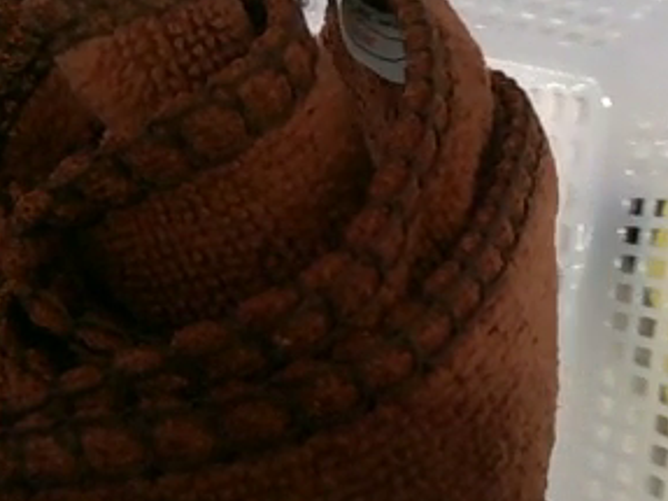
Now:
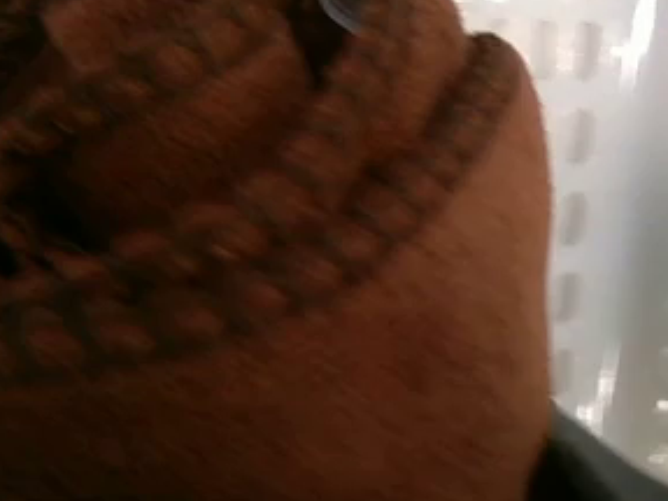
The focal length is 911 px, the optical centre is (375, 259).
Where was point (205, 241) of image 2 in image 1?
moved
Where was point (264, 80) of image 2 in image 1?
moved
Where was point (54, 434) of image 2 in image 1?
on the gripper
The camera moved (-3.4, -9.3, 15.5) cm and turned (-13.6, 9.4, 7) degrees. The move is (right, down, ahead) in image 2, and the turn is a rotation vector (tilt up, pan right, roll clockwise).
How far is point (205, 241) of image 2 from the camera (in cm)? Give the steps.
Same point in image 1: it moved, so can't triangulate
Depth ≈ 7.6 cm
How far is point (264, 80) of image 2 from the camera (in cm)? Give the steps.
Same point in image 1: it moved, so can't triangulate
Depth ≈ 8.3 cm
